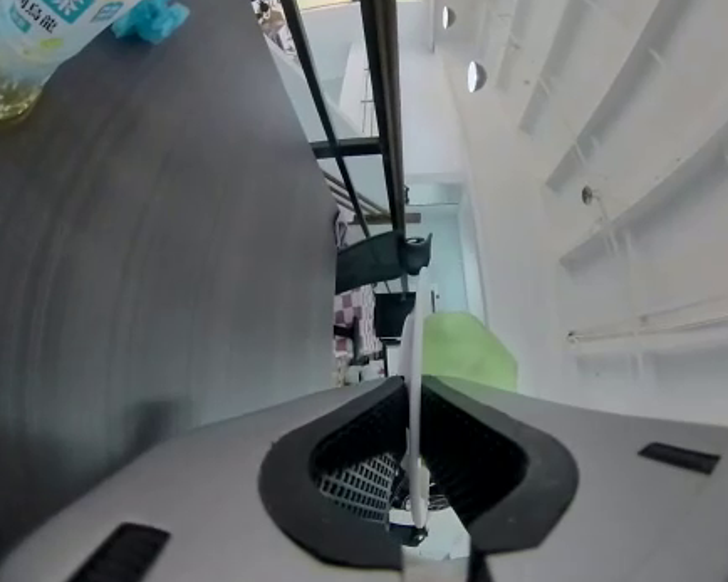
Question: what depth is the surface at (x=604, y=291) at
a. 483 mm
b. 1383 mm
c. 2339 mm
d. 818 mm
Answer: c.

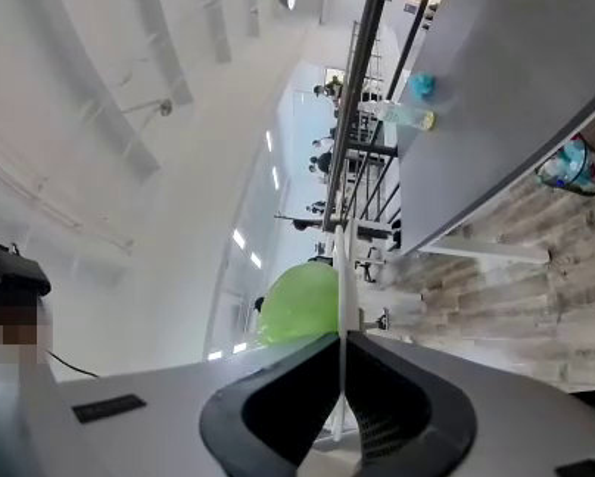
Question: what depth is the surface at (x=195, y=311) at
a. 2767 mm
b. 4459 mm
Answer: a.

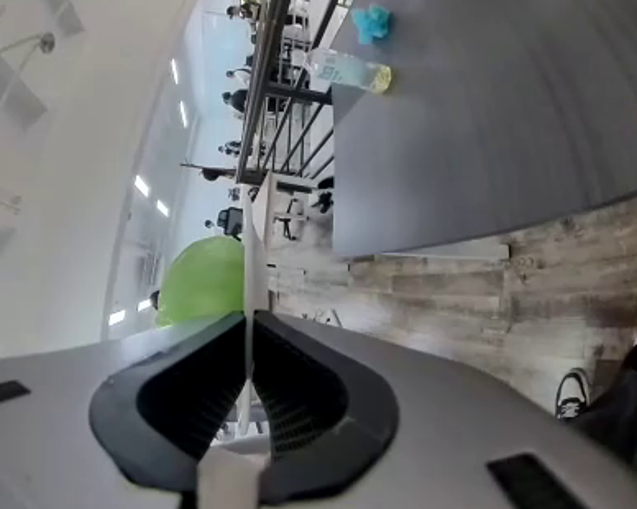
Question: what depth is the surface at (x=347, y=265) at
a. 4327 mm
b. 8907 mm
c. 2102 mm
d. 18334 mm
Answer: c.

